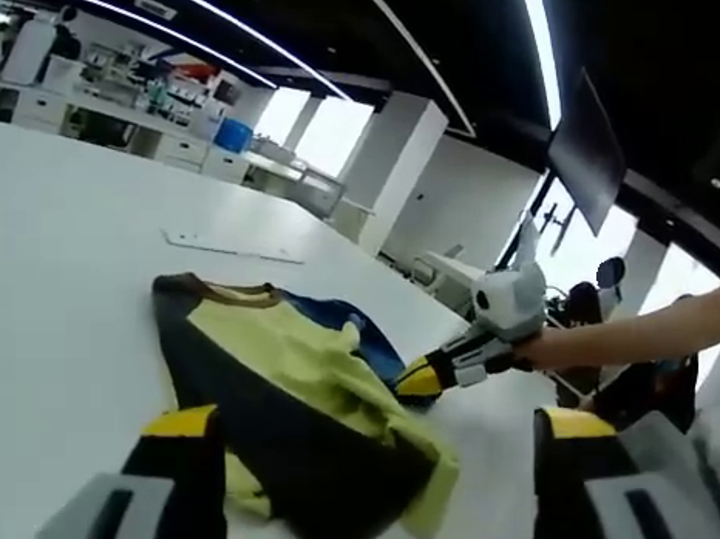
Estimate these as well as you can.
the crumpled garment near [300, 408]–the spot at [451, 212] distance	537.4cm
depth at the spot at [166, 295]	29.8cm
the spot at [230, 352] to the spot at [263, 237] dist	44.9cm
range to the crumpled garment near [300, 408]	23.5cm
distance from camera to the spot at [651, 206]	343.4cm
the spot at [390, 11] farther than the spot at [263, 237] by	180.6cm
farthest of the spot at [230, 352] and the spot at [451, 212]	the spot at [451, 212]
